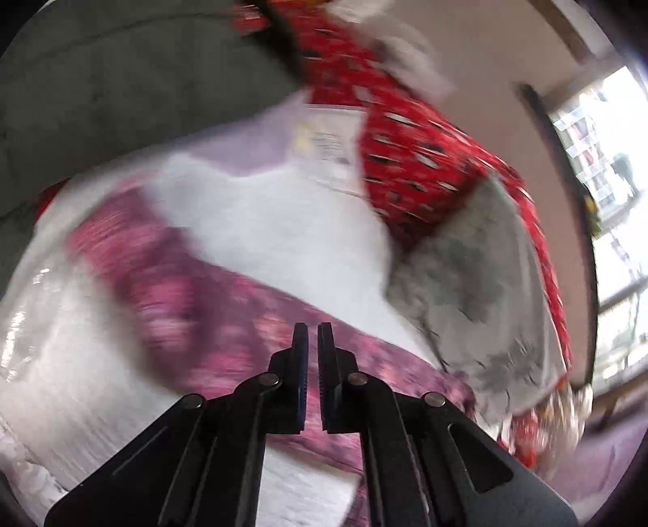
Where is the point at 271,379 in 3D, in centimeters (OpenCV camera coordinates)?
(-1.5, 3.7, 7.5)

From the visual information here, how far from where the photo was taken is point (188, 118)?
0.174m

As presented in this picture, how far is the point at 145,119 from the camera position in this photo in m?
0.138

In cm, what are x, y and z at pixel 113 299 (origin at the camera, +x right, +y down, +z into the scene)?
(-15.3, 2.6, 14.0)

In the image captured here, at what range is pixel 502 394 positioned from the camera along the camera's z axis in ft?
1.331

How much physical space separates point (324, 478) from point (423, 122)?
52.9cm

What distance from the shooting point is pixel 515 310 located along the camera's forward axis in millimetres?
350

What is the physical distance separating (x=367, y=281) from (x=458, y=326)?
18.7cm

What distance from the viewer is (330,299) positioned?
28.7 centimetres

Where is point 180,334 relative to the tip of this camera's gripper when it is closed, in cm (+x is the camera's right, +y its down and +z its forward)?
(-8.3, 0.7, 0.1)

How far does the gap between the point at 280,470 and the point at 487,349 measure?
1.363 feet

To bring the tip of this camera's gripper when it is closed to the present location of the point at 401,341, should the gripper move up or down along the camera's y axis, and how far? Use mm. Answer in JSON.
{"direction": "down", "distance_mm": 78}

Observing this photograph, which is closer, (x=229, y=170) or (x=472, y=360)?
(x=229, y=170)

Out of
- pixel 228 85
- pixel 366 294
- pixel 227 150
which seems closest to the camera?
pixel 228 85

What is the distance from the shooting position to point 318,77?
1.275 ft

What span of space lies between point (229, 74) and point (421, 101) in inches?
14.13

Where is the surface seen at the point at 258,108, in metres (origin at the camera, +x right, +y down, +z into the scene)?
(-0.065, -0.175, 0.235)

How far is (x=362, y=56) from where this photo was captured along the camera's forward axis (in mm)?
356

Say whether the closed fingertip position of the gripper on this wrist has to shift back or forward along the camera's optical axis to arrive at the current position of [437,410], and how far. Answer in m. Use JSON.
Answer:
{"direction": "back", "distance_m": 0.071}

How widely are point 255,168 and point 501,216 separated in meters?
0.371

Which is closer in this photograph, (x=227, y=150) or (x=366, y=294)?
(x=227, y=150)

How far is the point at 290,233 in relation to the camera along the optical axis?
0.968 feet

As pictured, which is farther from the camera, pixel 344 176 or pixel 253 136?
pixel 344 176

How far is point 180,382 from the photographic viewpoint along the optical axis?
0.142 metres

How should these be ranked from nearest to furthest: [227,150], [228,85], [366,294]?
[228,85]
[227,150]
[366,294]

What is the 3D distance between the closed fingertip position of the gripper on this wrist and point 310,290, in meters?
0.144

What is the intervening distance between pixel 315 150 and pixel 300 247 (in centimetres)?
21.0
